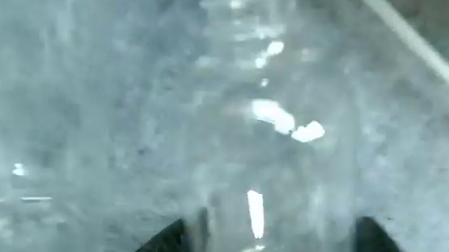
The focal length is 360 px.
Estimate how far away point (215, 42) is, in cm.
8.9
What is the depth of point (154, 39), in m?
0.089
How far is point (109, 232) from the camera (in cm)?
11.5
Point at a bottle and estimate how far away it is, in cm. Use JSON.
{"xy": [275, 126], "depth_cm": 9.8}
